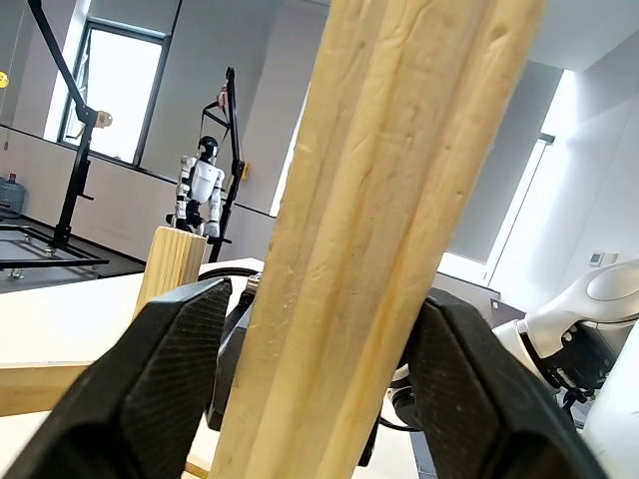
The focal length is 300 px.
Prompt: how far away is the spot at (235, 427) from the leg at (389, 230)
Reply in plain English.
Response: Straight-line distance, the leg at (389, 230) to the spot at (235, 427): 0.076 m.

Prompt: Need depth of the leg at (389, 230) from the camera. Answer in a sentence.
Response: Seen from the camera, the leg at (389, 230) lies at a depth of 0.072 m.

Prompt: What's the camera depth reading for the spot at (279, 345)? Answer in a sentence.
Response: The z-distance from the camera to the spot at (279, 345) is 0.083 m.

Prompt: Please tell me the depth of the spot at (363, 263) as seen from the camera. Answer in a sentence.
Response: The z-distance from the camera to the spot at (363, 263) is 0.074 m.

Prompt: Does the spot at (314, 225) lie beyond 0.17 m of the camera?
Response: no

